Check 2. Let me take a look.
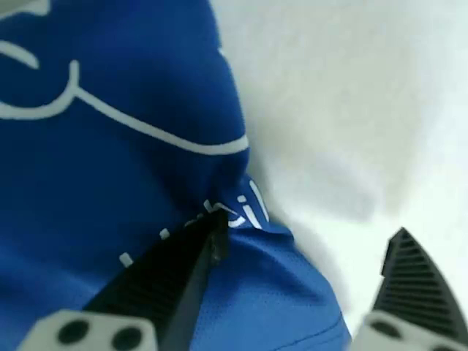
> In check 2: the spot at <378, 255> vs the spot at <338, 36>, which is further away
the spot at <378, 255>
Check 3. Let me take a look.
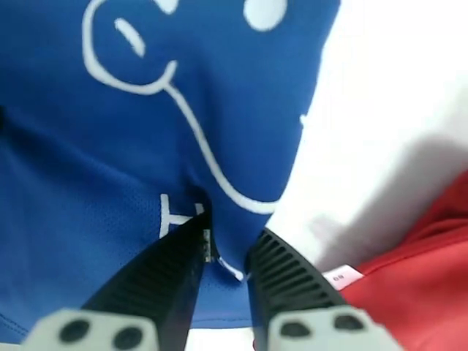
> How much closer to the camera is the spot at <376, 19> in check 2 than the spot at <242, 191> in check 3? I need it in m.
0.020 metres
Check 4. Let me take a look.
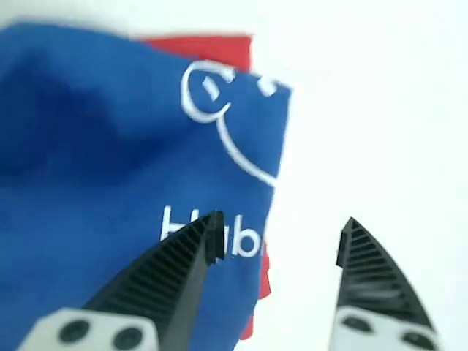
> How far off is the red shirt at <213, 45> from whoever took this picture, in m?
around 0.186 metres
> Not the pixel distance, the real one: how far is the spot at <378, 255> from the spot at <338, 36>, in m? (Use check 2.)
around 0.090 metres
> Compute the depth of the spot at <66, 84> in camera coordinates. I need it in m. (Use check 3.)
around 0.117 metres
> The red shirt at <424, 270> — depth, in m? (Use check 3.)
around 0.124 metres
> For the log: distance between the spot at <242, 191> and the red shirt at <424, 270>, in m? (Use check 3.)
around 0.074 metres
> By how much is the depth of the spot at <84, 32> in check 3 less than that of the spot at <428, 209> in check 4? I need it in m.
0.121 metres
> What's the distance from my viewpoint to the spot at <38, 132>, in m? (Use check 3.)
around 0.125 metres
